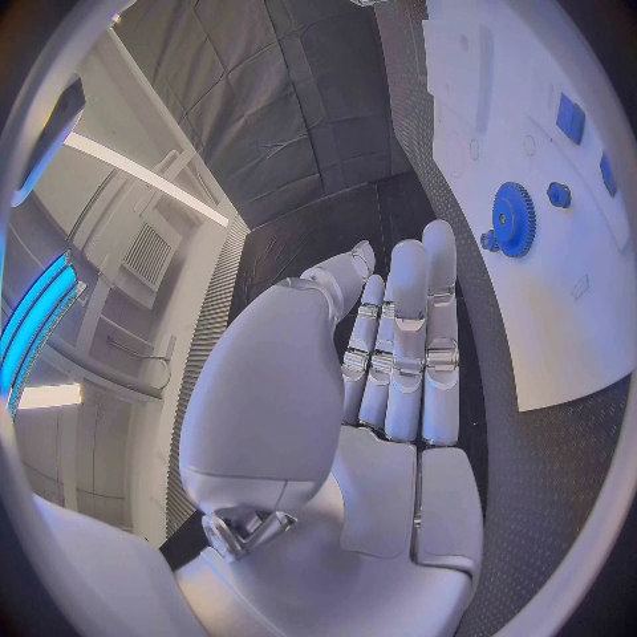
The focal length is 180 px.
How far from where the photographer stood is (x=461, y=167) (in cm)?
17.6

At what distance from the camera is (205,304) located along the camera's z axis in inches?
48.12

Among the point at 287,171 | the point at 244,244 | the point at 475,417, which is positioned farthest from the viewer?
the point at 244,244

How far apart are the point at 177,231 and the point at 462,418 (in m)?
2.626

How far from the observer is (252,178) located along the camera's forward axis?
102.0cm

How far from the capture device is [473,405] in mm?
435

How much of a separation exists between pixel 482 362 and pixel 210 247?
6.570ft

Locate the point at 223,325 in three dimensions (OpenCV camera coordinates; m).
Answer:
(-0.638, 0.026, 1.060)

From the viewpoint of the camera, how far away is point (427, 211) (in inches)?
29.33

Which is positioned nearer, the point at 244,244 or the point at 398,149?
the point at 398,149

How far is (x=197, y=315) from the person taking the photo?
47.33 inches

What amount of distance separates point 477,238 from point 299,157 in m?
1.087

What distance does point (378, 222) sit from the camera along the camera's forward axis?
2.785ft

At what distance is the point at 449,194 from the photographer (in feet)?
0.780

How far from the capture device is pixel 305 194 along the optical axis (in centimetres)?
112.9

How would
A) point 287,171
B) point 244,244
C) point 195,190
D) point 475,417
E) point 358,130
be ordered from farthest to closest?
point 195,190 > point 244,244 > point 287,171 > point 358,130 > point 475,417

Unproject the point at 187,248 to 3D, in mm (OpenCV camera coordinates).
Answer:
(-1591, -682, 1712)

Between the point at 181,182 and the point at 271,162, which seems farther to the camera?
the point at 181,182

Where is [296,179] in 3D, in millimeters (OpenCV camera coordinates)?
(-169, -747, 1043)

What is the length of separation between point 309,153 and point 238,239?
0.849 m

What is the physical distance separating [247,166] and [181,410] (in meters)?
1.366

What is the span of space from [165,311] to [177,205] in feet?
3.318

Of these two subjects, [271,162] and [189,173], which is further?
[189,173]
